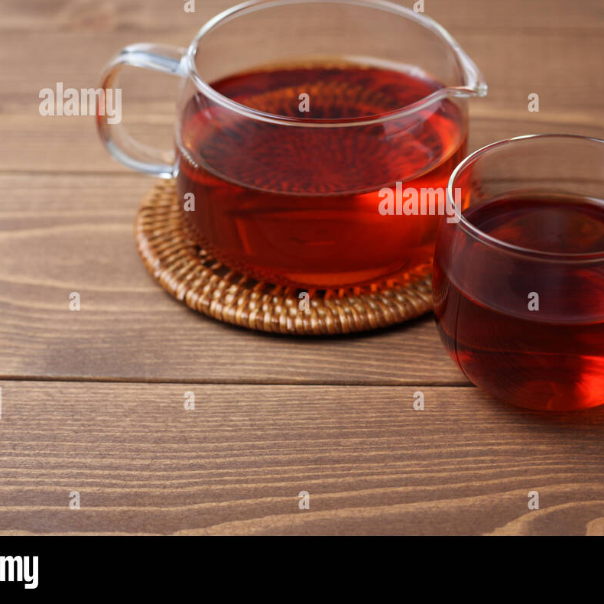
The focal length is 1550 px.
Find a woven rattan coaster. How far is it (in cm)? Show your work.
Location: (264, 296)
Opposite edges: (137, 246), (429, 310)
Size in the image = √((429 − 137)² + (310 − 246)²) = 299 px
True size ≈ 11.4 cm
Distance from the camera = focal length × true size / size in the image = 1550 × 11.4 / 299 = 59.1 cm
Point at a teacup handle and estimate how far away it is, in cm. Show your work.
Location: (115, 124)
Opposite edges: (132, 168), (144, 43)
Size in the image = √((144 − 132)² + (168 − 43)²) = 126 px
True size ≈ 5.0 cm
Distance from the camera = focal length × true size / size in the image = 1550 × 5.0 / 126 = 61.5 cm
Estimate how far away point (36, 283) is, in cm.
60.2
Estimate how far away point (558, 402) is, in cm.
54.1
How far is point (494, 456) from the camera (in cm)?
53.6
